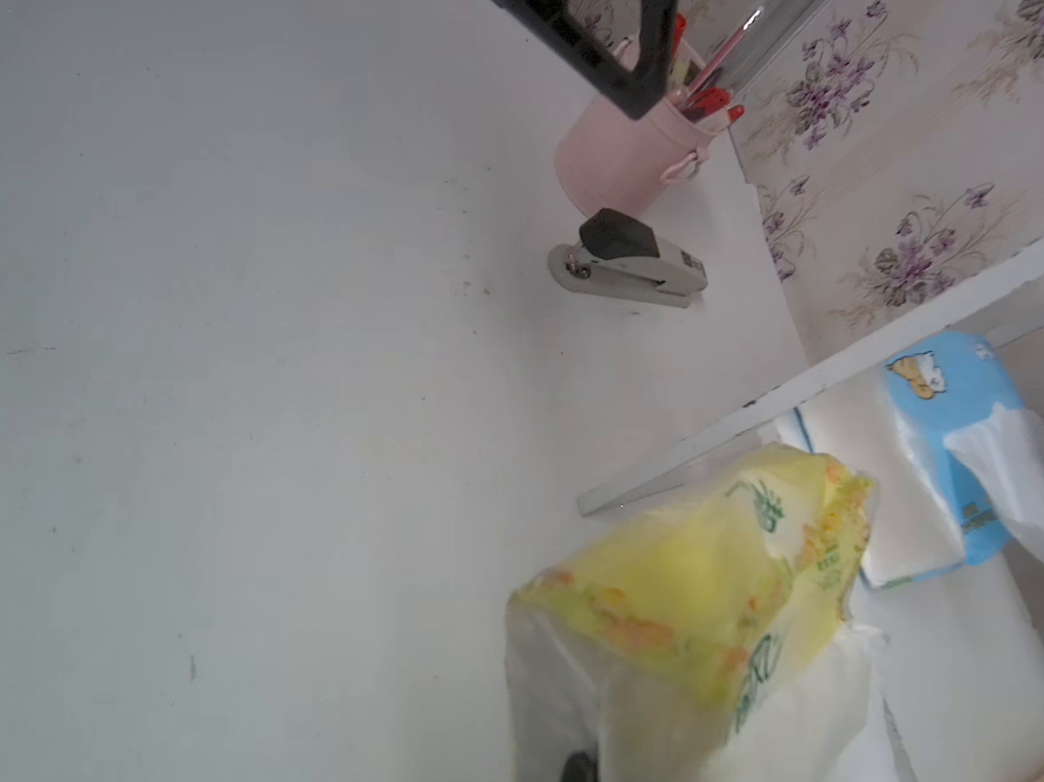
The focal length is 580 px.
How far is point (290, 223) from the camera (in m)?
0.340
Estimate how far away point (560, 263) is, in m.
0.463
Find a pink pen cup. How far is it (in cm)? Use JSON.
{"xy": [619, 160], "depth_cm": 46.5}
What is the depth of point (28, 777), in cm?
21.1
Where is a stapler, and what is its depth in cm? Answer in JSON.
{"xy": [625, 264], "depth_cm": 46.1}
